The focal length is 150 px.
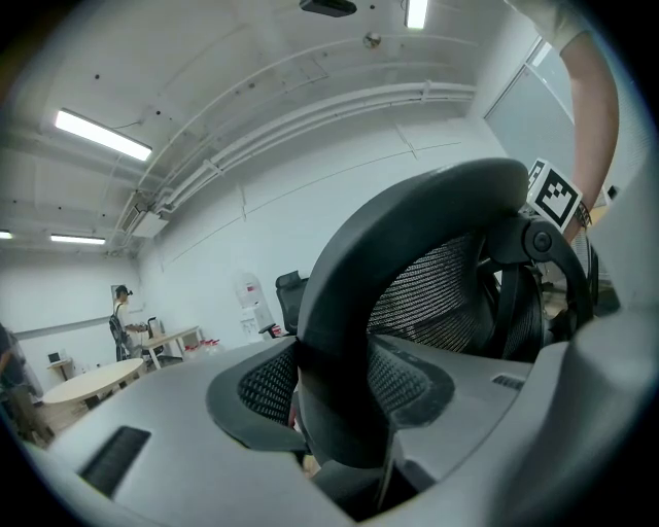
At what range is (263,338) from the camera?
2.41 metres

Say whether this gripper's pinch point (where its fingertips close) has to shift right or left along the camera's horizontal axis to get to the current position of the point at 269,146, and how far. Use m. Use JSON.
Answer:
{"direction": "left", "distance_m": 1.174}

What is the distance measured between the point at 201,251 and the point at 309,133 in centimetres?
384.3

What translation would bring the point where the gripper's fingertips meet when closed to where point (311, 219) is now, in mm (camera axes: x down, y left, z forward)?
(-813, 371, 2630)

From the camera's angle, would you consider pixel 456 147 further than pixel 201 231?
No

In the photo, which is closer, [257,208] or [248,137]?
[248,137]

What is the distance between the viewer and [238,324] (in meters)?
3.03

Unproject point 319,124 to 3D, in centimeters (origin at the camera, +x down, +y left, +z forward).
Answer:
(-247.4, 21.4, 225.9)

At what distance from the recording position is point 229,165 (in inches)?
98.71

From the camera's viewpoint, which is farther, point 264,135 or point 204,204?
point 204,204

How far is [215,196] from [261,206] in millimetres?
1582

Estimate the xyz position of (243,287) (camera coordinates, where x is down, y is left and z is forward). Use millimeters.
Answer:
(472, 1603, 2606)

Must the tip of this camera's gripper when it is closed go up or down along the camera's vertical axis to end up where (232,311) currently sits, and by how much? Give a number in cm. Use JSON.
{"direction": "down", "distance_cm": 105.2}

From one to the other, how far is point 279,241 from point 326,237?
2.995 ft

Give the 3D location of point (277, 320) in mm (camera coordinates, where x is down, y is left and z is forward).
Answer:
(1138, 1045, 2822)

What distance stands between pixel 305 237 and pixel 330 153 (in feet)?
5.84

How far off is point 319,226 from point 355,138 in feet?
6.71

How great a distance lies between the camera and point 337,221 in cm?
265.6

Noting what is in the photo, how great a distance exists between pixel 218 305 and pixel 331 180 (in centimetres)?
368.0

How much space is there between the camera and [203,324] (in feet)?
10.67

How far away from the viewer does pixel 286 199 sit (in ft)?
9.36

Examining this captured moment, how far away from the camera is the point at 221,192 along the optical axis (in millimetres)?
3206

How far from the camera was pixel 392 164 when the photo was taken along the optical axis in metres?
2.54

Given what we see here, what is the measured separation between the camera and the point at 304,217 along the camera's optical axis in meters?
2.77

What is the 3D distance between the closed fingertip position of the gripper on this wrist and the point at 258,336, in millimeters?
2925
